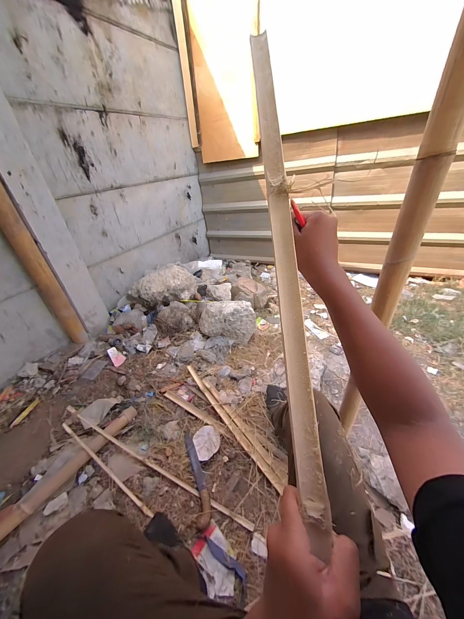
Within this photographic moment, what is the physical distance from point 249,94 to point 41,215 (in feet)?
5.086

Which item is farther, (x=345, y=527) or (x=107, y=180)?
(x=107, y=180)

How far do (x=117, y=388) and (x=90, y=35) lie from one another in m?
1.804

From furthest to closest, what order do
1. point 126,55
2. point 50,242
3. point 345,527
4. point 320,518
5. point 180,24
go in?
point 180,24 > point 126,55 > point 50,242 > point 345,527 > point 320,518

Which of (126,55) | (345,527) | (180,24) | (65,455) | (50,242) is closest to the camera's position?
(345,527)

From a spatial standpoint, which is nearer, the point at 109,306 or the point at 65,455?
the point at 65,455

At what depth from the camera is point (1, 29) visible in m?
0.880

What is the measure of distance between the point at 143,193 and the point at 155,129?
17.64 inches

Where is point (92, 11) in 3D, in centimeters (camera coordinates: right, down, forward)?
(-69.6, -149.1, 111.2)

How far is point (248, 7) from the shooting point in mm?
1326

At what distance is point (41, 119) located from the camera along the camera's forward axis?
41.46 inches

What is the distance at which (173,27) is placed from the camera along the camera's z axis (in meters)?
1.470

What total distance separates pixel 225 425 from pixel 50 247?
1.252 metres

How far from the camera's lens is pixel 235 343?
52.73 inches

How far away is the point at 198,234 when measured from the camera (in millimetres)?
2285

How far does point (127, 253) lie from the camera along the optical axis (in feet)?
5.426

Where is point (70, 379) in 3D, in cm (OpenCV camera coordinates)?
(-84.7, 36.7, 117.0)

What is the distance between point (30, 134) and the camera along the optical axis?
1.018 metres

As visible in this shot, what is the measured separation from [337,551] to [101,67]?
6.583ft

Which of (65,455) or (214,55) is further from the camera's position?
(214,55)

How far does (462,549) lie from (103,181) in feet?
6.018

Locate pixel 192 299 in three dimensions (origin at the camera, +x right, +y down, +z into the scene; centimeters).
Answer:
(-28.4, -6.9, 160.6)

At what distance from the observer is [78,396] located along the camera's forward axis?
1.107 m
